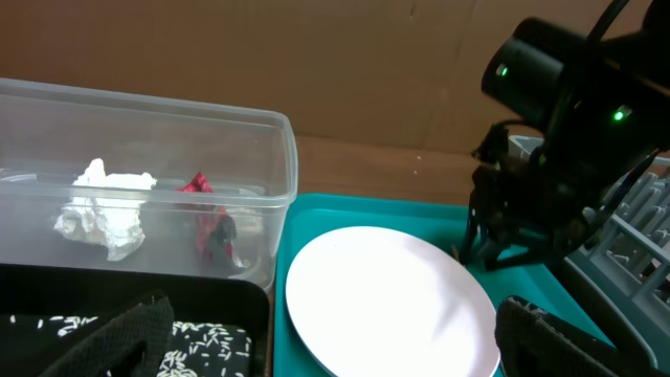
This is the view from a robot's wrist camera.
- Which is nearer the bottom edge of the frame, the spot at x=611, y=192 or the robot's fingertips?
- The robot's fingertips
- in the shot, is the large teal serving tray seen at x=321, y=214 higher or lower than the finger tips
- Higher
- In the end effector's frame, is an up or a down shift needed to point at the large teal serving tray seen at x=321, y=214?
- Down
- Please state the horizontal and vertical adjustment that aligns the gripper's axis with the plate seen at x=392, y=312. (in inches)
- Right by 1.9 inches and down by 6.1 inches
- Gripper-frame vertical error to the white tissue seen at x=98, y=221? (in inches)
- Down by 2.1 inches
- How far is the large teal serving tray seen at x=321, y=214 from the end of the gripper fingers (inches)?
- Around 12.6 inches
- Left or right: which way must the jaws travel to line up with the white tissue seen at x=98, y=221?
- Left
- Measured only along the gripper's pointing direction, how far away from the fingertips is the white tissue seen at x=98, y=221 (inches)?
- Around 5.2 inches
